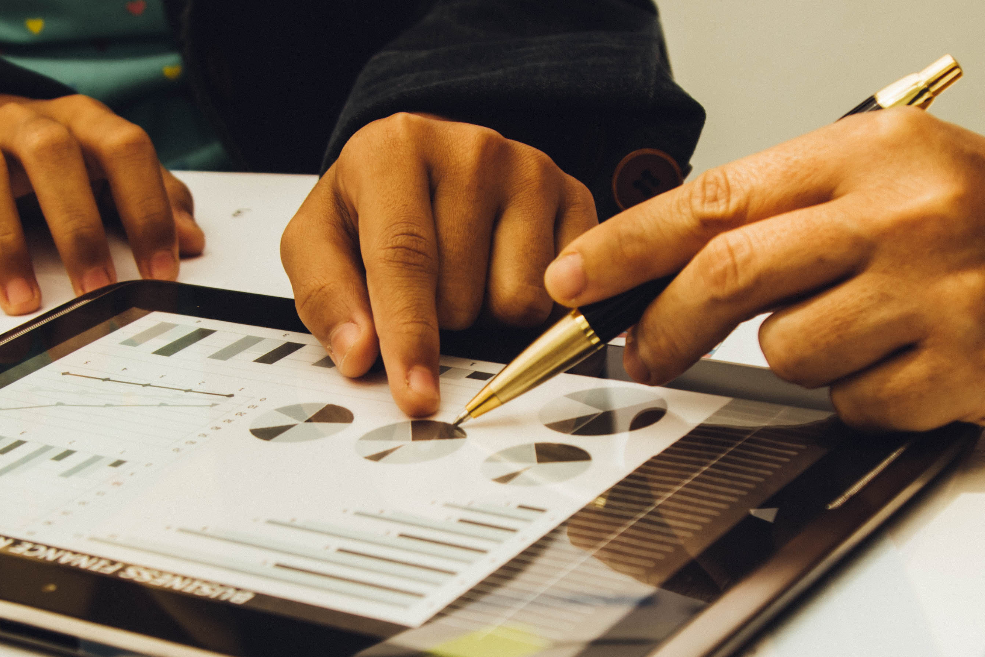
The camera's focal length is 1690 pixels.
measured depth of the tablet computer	342 mm
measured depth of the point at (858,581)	334 mm
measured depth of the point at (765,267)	382 mm
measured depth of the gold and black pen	405 mm
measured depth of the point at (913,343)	382 mm
